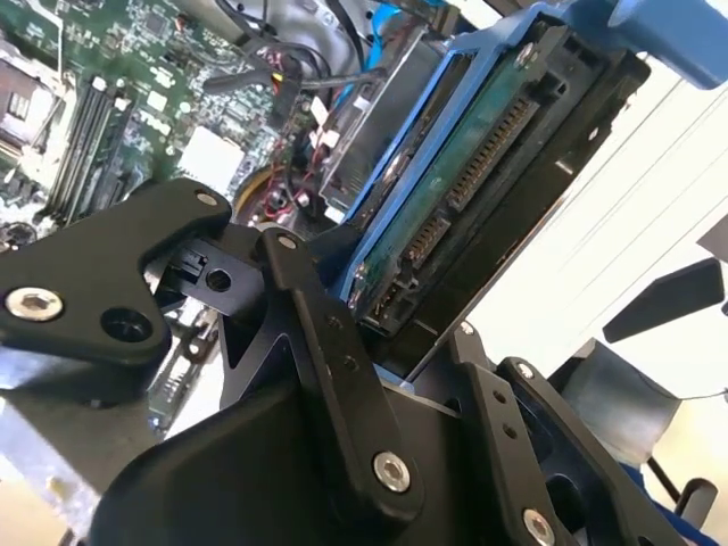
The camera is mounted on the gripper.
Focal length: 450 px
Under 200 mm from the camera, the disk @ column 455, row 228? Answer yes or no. yes
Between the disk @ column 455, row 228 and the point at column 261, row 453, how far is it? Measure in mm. 69 mm
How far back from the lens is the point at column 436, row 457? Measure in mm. 84 mm
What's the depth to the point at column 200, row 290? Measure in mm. 107 mm
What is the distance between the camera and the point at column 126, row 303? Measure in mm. 71 mm
